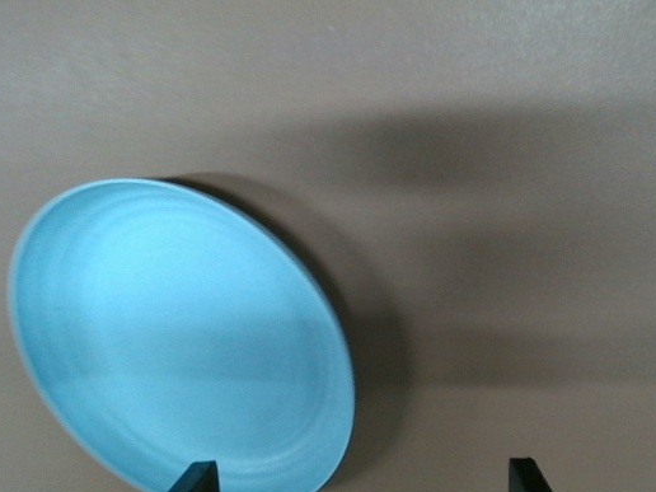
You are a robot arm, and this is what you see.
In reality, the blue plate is 20 cm wide.
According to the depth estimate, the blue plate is 28 cm from the camera.
